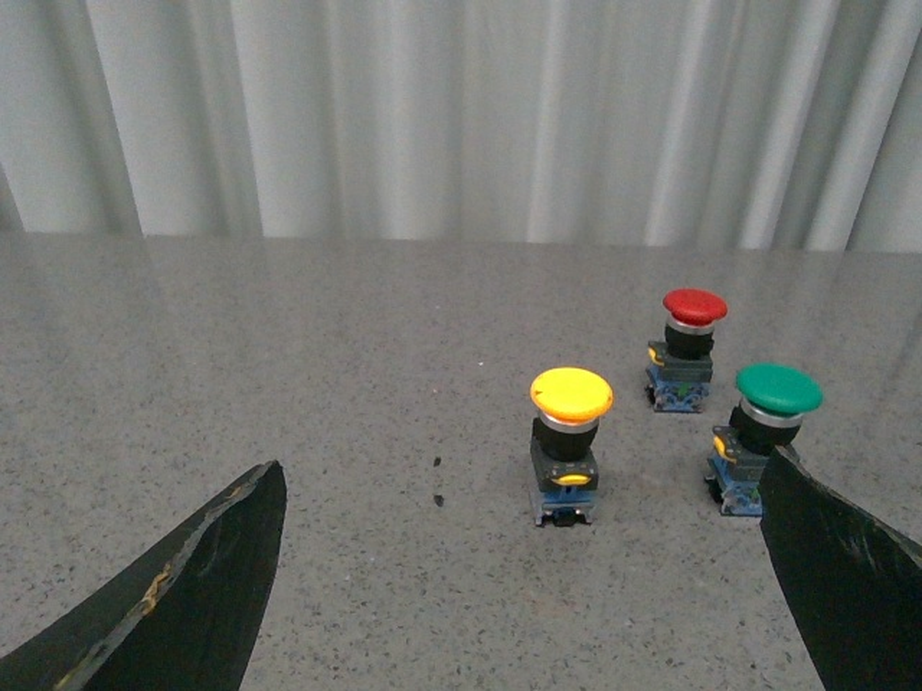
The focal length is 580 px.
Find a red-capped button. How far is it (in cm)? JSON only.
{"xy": [693, 305], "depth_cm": 35.3}
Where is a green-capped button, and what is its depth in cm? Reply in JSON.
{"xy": [780, 389], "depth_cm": 27.3}
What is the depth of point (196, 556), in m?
0.073
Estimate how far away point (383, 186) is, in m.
0.677
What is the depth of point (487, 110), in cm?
63.8
